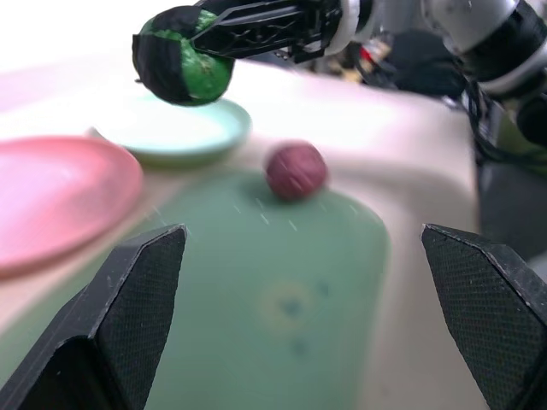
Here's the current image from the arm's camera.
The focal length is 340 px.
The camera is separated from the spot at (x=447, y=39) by 28.0 centimeters.
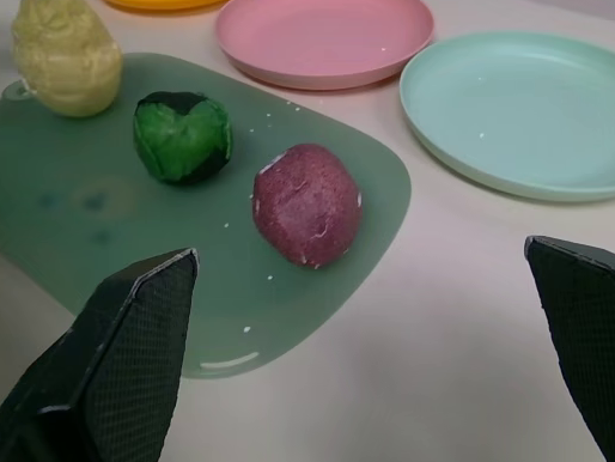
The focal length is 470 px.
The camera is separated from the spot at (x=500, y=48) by 38.4 centimeters.
